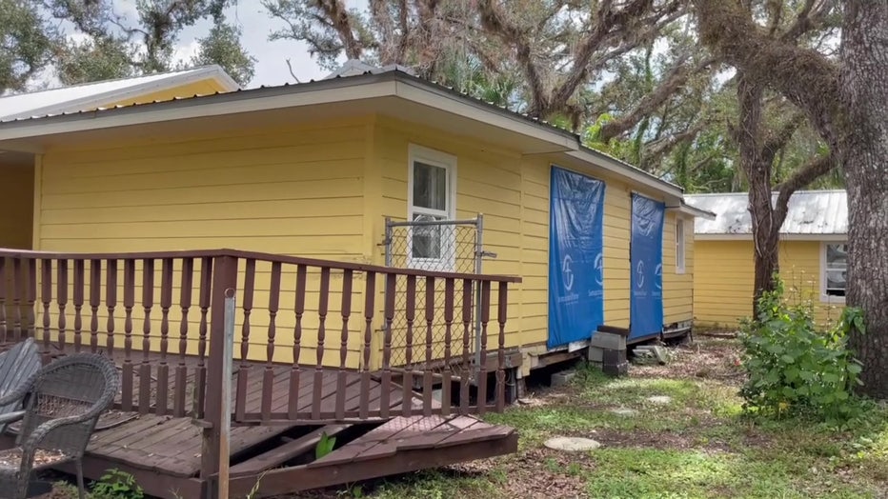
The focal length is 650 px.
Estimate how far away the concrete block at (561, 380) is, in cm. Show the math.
Opposite edges: (550, 379), (576, 373)
True size ≈ 34.5 cm
Size in the image = sqrt((576 - 550)^2 + (379 - 373)^2) = 27 px
Distance from the camera = focal length * true size / size in the image = 650 * 34.5 / 27 = 830.6 cm
